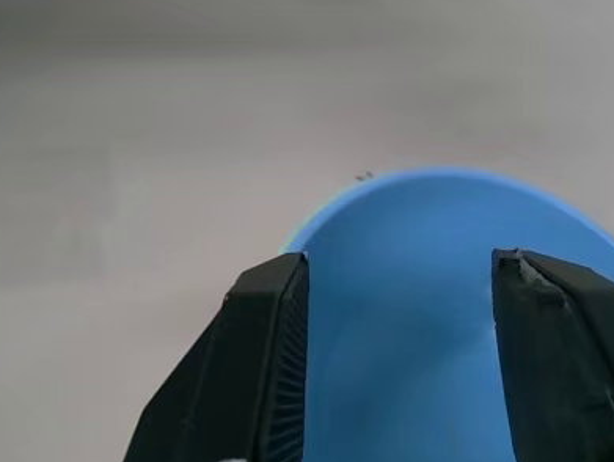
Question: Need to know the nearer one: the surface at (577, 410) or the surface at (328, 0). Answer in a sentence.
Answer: In the comparison between the surface at (577, 410) and the surface at (328, 0), the closer to the camera is the surface at (577, 410).

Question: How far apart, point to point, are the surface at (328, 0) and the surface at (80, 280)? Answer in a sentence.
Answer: The actual distance between the surface at (328, 0) and the surface at (80, 280) is close to 184 mm.

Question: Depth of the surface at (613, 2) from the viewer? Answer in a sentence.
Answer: The surface at (613, 2) sits 367 mm from the camera.

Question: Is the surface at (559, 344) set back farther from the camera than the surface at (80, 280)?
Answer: no

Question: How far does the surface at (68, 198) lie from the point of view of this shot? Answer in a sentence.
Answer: From the viewpoint of this photo, the surface at (68, 198) is 249 mm away.

